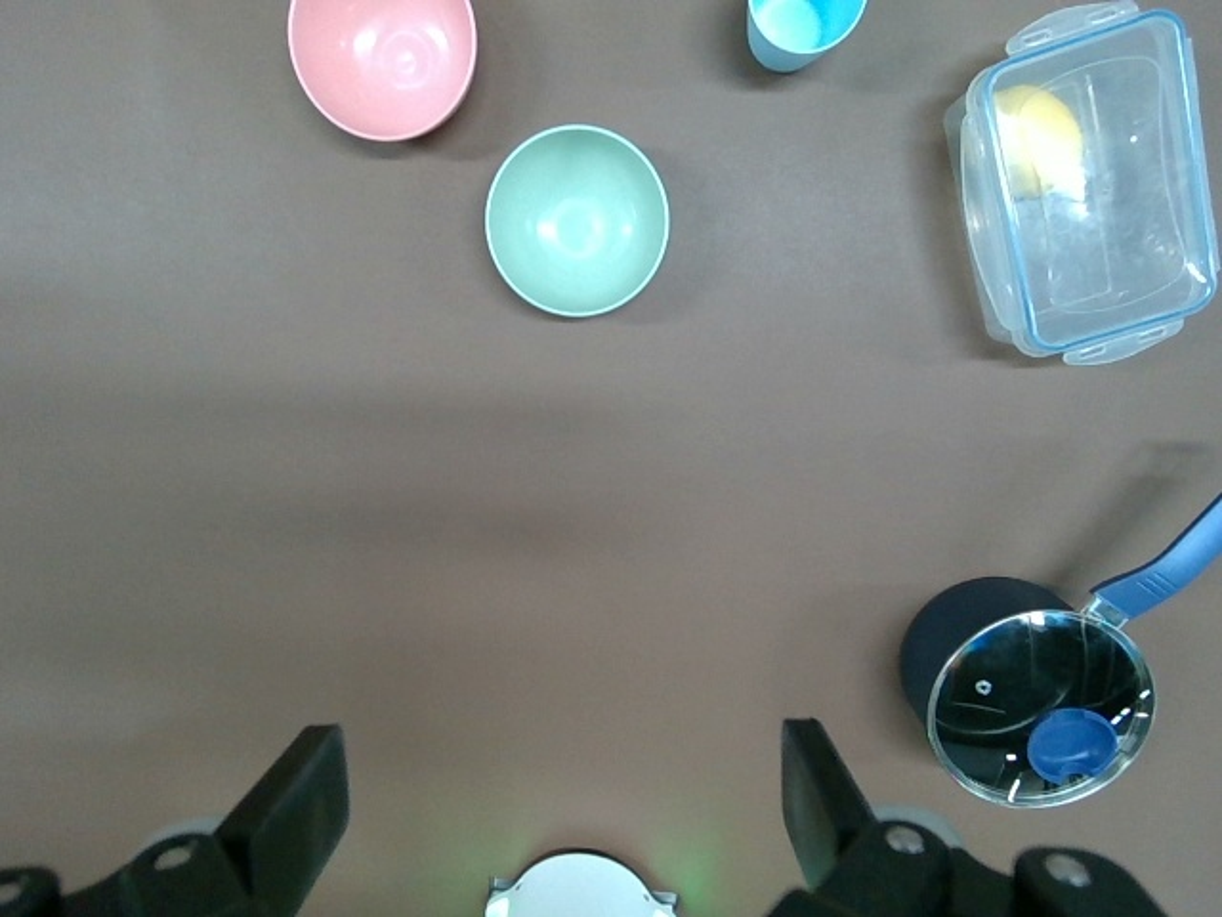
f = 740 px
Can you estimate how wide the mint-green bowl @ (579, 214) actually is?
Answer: 13.9 cm
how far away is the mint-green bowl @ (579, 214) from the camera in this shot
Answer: Roughly 58.6 cm from the viewpoint.
